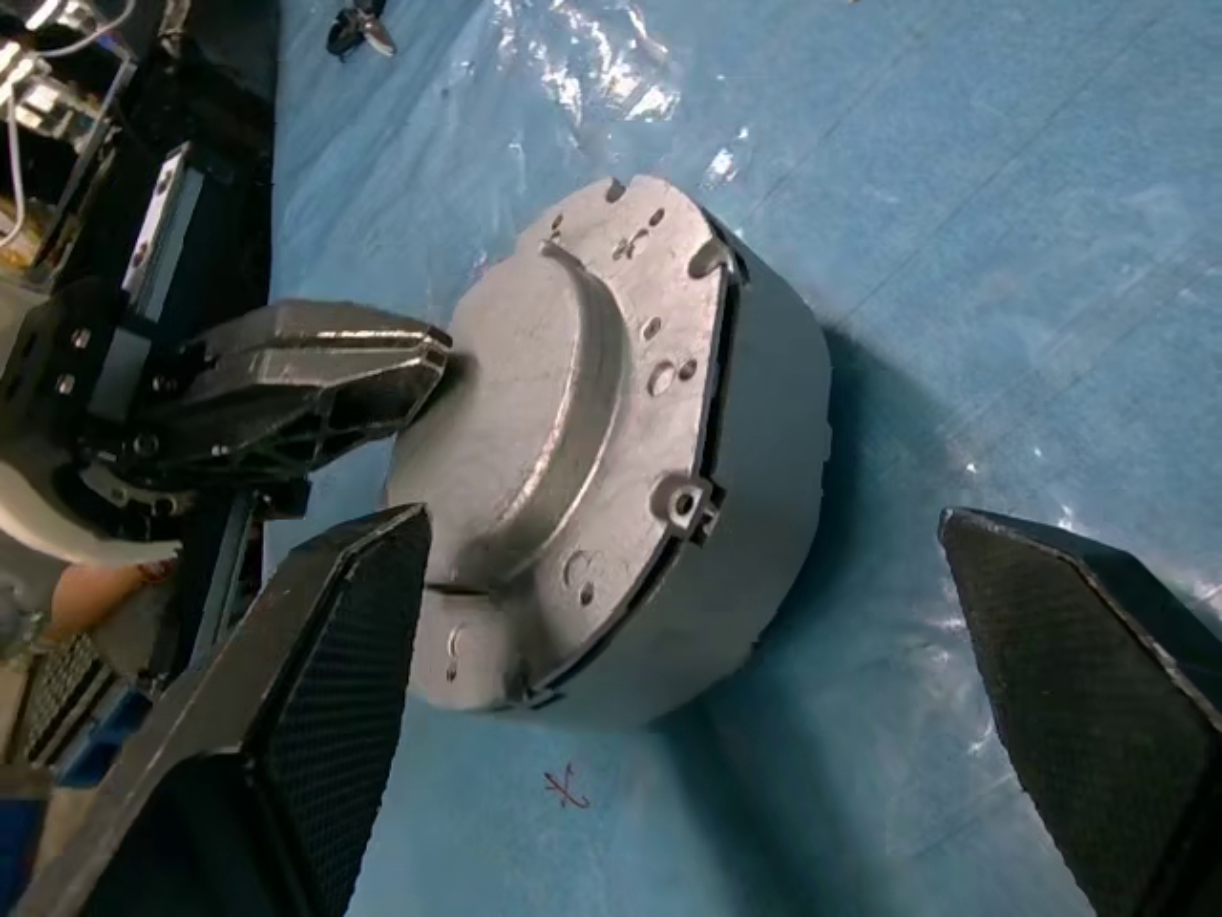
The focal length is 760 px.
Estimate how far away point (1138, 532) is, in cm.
9.0
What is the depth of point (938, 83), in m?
0.133
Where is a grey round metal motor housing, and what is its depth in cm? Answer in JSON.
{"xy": [613, 459], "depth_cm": 10.3}
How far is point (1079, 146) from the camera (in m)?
0.111
